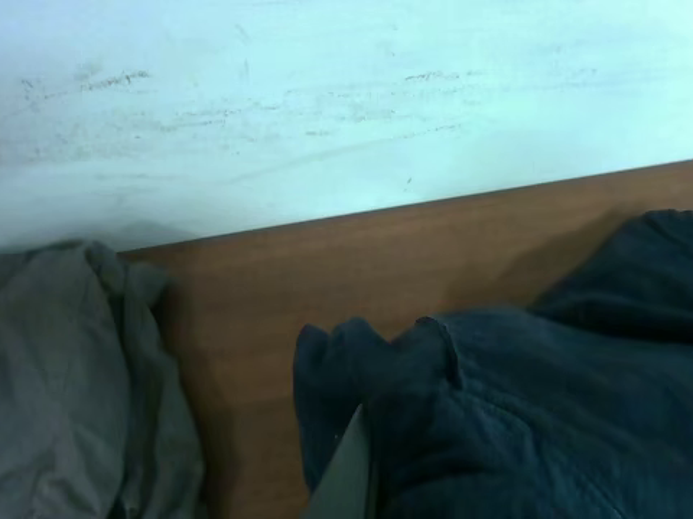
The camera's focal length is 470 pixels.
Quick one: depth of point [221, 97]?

29.7 centimeters

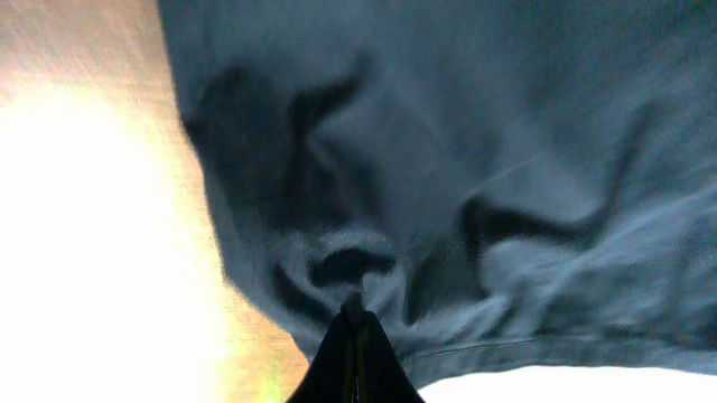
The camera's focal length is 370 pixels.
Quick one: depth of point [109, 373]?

15.4 centimeters

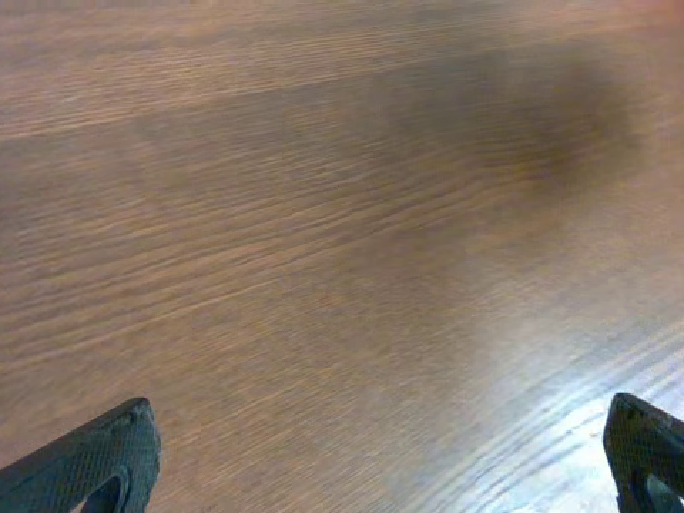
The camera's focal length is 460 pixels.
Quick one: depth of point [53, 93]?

23.9 centimeters

